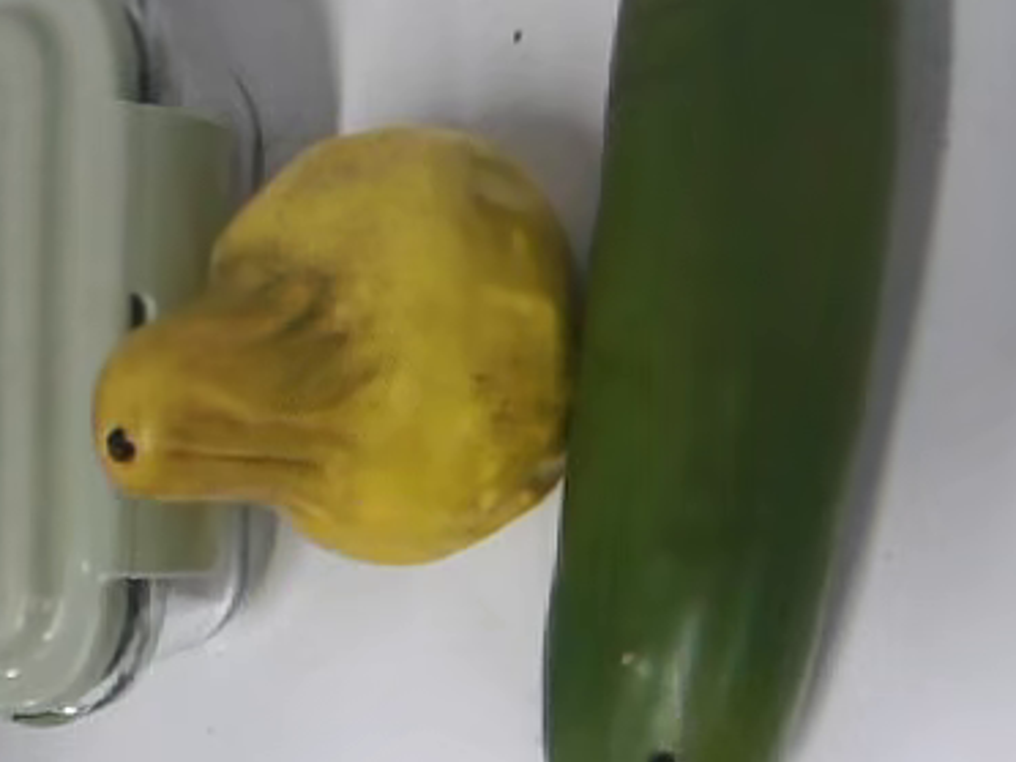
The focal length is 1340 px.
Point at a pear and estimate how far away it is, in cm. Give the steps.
Position in the image: (361, 348)
Endpoints: (300, 532), (416, 128)
Size in the image = √((416 - 300)² + (532 - 128)²) = 420 px
Physical size ≈ 6.8 cm
Distance from the camera = focal length × physical size / size in the image = 1340 × 6.8 / 420 = 21.7 cm
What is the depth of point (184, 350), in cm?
19.4
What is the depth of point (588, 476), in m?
0.210
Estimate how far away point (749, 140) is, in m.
0.190
